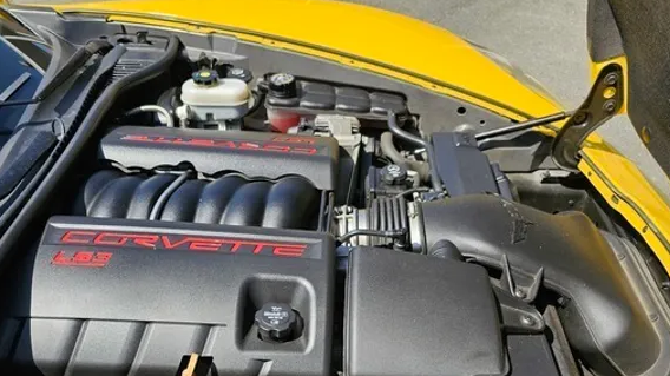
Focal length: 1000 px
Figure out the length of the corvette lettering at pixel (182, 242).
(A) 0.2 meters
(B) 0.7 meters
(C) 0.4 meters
(C) 0.4 meters

